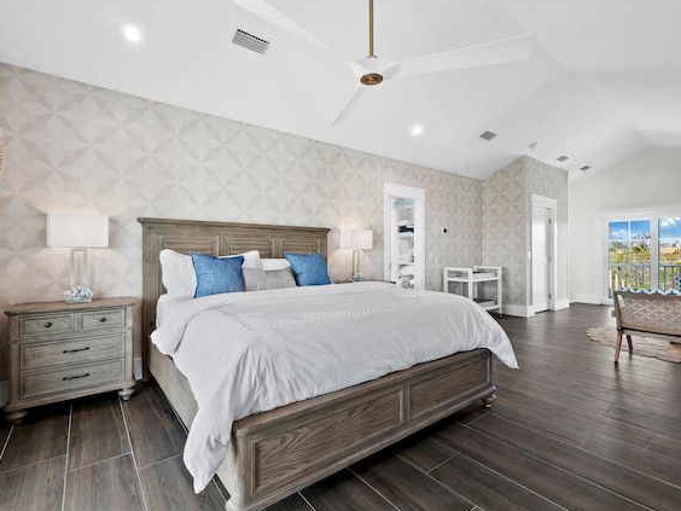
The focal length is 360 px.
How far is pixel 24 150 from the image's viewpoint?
282 cm

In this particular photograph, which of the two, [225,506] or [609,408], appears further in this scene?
[609,408]

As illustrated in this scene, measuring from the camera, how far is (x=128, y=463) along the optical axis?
202 cm

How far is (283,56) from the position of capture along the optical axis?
318 cm

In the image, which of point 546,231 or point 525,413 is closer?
point 525,413

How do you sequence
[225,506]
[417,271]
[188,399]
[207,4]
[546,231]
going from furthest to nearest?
[546,231] → [417,271] → [207,4] → [188,399] → [225,506]

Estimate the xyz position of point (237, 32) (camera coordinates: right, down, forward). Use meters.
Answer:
(-0.85, -1.83, 2.84)

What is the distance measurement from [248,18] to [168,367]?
271 cm

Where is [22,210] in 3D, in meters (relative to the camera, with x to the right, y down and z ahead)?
(-2.57, -0.36, 2.82)

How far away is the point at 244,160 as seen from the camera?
395cm

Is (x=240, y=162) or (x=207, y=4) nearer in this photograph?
(x=207, y=4)

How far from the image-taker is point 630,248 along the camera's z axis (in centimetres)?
735

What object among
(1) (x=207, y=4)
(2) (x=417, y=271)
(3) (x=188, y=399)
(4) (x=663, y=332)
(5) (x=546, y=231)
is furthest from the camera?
(5) (x=546, y=231)

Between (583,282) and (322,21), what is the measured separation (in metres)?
7.92

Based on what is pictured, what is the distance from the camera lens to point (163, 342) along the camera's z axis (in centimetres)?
221

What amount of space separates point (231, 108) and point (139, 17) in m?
1.16

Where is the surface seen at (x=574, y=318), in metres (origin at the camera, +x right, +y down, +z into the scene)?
(3.98, 1.06, 6.17)

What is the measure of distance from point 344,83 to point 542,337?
4077mm

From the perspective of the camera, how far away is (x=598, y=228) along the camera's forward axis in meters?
7.72

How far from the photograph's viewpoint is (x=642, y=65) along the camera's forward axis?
3649mm

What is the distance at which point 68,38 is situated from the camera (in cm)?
265

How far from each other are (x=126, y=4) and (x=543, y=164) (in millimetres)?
6894

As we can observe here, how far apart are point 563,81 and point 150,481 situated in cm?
558
